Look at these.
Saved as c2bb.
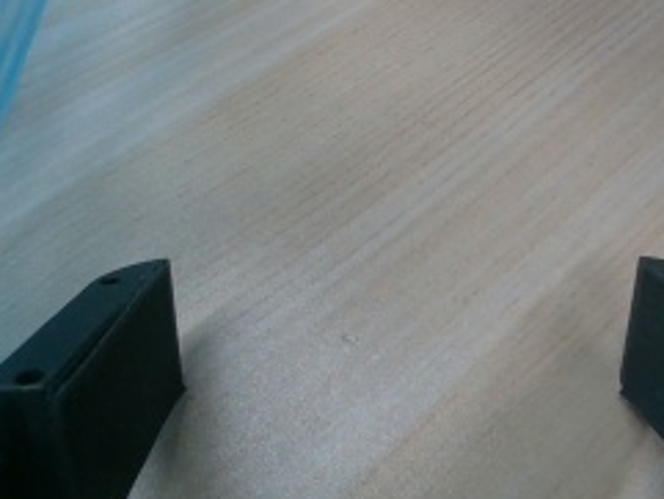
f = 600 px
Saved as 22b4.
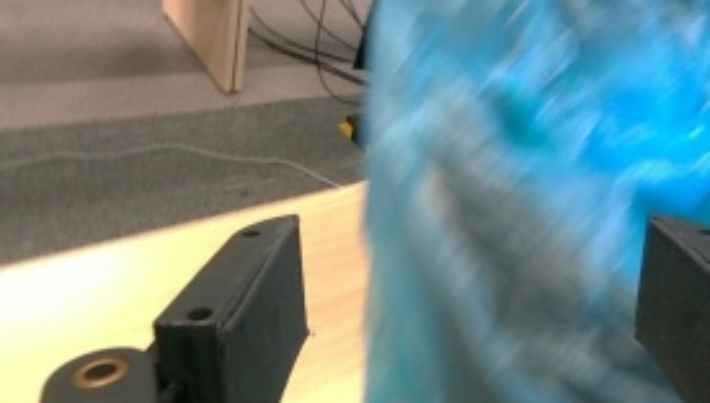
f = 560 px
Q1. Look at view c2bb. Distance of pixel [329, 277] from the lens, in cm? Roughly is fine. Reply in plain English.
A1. Looks like 12 cm.

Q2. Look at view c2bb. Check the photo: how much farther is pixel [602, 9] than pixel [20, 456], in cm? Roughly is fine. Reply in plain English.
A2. 9 cm more distance.

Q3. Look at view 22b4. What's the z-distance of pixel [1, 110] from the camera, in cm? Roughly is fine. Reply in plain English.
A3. It's about 154 cm away.

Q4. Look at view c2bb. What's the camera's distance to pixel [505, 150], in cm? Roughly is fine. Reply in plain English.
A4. Looks like 13 cm.

